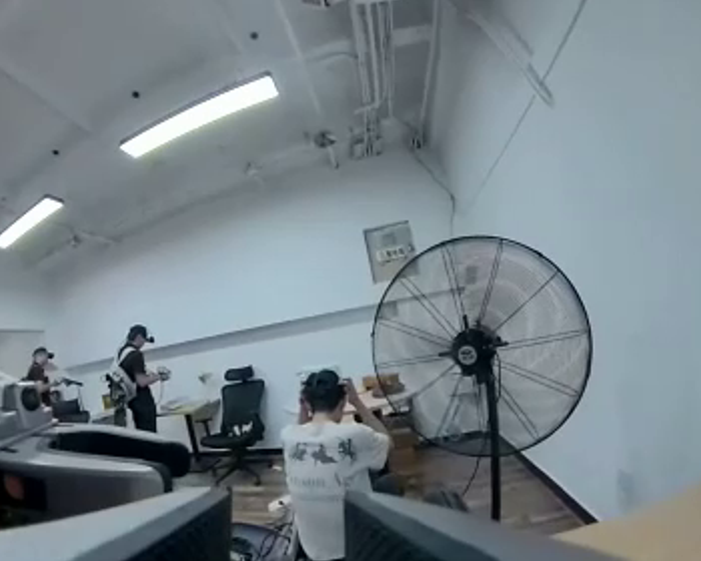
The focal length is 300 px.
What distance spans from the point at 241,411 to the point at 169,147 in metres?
2.844

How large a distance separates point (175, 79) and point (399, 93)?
6.411ft

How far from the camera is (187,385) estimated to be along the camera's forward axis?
123.12 inches

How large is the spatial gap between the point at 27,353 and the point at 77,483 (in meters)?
5.399

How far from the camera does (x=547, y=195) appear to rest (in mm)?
1603

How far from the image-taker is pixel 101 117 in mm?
2114

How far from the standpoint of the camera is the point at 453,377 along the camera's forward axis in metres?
1.130

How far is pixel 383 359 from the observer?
1244 millimetres

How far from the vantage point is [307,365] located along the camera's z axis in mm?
3099

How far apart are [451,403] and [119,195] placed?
3916 millimetres

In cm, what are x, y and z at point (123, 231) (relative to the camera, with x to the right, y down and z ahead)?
(-289.3, -78.0, 336.2)

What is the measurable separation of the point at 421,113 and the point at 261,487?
3782 millimetres

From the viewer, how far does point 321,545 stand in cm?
102.3

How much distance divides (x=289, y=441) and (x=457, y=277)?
0.962 meters

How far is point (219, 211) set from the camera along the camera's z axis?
11.164ft

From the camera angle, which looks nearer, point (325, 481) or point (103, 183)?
point (325, 481)

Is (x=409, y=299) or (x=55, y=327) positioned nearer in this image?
(x=409, y=299)

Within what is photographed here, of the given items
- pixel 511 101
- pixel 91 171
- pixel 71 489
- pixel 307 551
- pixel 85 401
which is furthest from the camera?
pixel 85 401

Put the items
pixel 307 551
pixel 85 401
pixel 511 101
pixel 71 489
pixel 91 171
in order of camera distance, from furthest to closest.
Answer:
pixel 85 401 → pixel 91 171 → pixel 511 101 → pixel 307 551 → pixel 71 489

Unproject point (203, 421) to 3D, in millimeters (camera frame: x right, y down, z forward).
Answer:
(-1436, 1358, 2529)

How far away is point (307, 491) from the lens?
1.068m

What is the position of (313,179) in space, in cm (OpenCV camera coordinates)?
(-38.9, -113.4, 340.8)

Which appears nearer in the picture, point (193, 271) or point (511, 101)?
point (511, 101)
